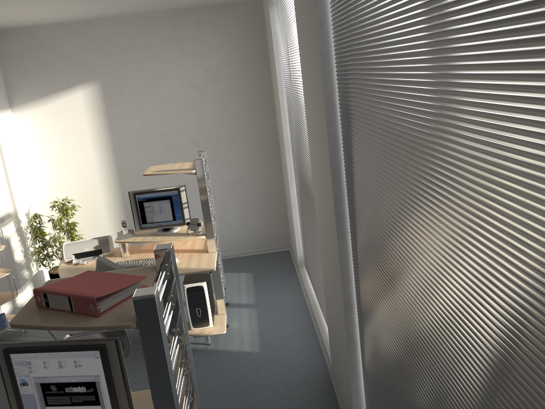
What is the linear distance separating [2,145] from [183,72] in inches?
83.3

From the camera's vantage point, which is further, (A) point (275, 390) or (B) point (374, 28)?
(A) point (275, 390)

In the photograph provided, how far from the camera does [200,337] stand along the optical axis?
4511 millimetres

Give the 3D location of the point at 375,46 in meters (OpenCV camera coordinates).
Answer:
(0.36, -0.55, 1.83)

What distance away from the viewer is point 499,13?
0.98 meters

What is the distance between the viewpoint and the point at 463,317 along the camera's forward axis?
1.37 metres

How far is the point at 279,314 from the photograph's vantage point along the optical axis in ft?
16.2

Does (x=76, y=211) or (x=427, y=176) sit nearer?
(x=427, y=176)

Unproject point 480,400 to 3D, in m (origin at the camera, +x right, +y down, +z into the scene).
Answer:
(0.52, 0.49, 1.33)

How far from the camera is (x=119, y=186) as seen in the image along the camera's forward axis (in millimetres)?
6303

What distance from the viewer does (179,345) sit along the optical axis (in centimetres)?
222

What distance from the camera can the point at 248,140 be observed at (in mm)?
6283

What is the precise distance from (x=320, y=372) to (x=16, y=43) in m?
4.80

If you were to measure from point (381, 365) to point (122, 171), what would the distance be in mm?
4567

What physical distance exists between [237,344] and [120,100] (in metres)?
3.21

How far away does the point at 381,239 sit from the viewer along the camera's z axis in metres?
2.14

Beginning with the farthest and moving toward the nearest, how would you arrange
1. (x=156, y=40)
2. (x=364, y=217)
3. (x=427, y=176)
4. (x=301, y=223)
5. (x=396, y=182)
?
(x=156, y=40) → (x=301, y=223) → (x=364, y=217) → (x=396, y=182) → (x=427, y=176)

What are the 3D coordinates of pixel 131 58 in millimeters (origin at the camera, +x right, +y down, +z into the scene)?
(-1605, -1656, 5960)

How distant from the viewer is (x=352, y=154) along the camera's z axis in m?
2.50

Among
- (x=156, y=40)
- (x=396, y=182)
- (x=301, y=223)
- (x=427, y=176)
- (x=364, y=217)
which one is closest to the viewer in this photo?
(x=427, y=176)

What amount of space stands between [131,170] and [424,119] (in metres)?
5.25

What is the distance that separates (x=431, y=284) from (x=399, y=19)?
79 cm

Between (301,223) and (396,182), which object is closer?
(396,182)
